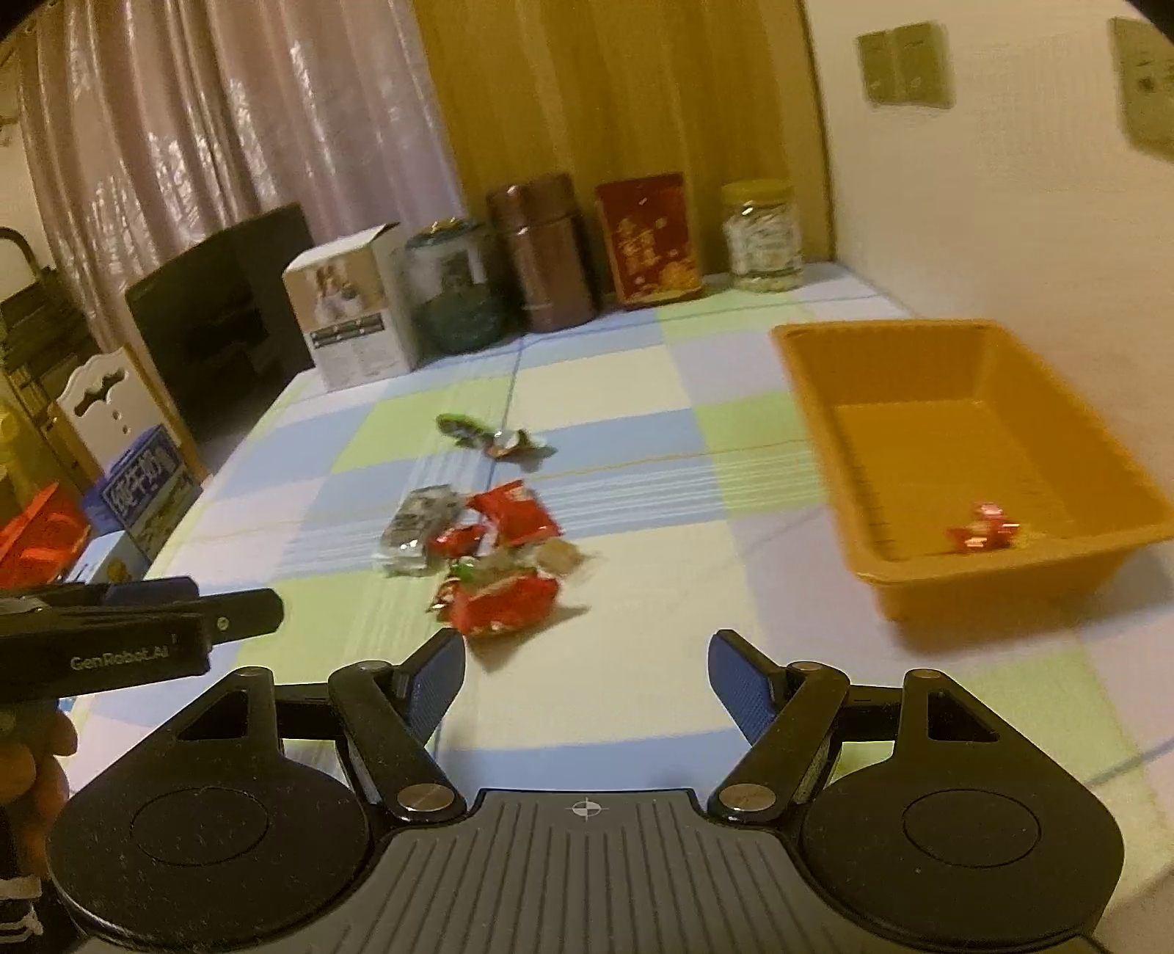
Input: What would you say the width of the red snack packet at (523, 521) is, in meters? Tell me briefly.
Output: Just about 0.033 m.
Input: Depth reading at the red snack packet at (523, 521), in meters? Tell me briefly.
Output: Approximately 0.361 m.
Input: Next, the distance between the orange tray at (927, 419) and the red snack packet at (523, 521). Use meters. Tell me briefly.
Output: 0.319 m
